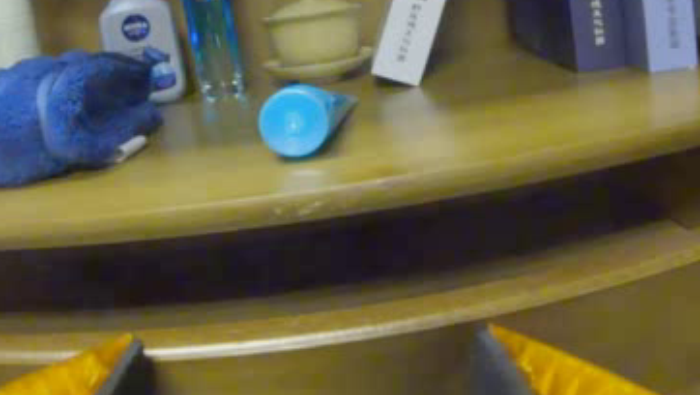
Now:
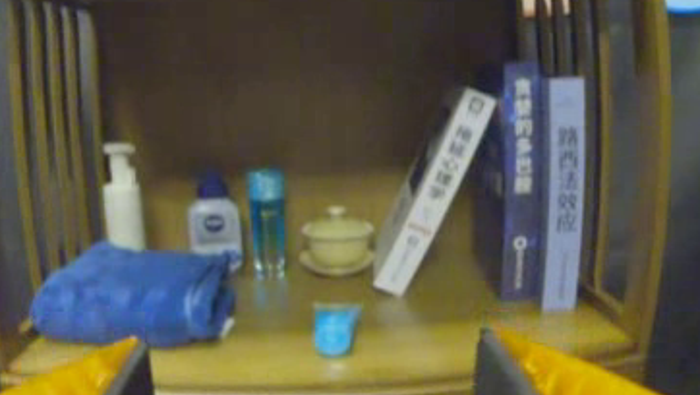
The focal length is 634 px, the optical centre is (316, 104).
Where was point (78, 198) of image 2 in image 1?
out of view
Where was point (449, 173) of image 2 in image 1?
out of view
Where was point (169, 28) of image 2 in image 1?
out of view
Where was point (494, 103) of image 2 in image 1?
out of view
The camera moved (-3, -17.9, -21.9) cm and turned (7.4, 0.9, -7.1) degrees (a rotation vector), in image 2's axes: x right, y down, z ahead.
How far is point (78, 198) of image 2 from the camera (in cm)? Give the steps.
In image 1: out of view, so can't triangulate
Depth ≈ 66.7 cm
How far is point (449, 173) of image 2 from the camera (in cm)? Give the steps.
In image 1: out of view, so can't triangulate
Depth ≈ 61.8 cm
